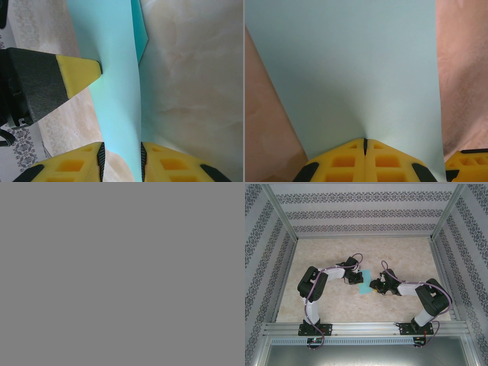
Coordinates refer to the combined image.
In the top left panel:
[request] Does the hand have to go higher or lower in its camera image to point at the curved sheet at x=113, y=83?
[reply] up
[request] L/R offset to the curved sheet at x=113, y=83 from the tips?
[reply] left 0.3 inches
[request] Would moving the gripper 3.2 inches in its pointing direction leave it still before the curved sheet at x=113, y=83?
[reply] no
